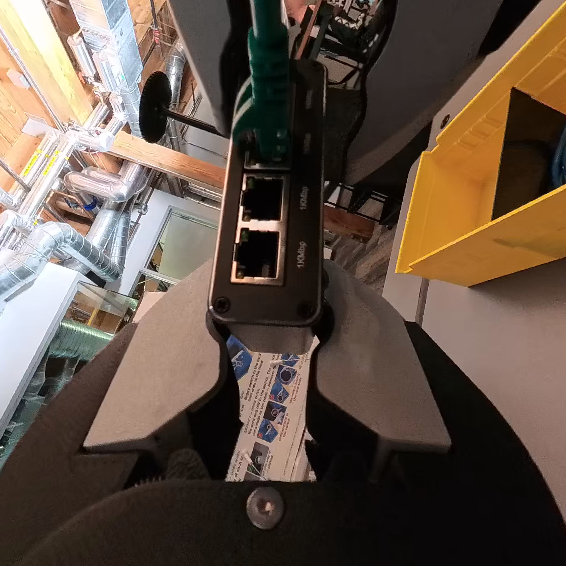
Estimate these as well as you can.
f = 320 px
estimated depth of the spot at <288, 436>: 47.0 cm
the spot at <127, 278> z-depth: 399.3 cm
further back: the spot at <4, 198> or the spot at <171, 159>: The spot at <171, 159>
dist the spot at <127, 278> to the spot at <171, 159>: 169.7 cm
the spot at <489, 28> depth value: 7.2 cm
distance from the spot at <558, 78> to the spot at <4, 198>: 325.3 cm
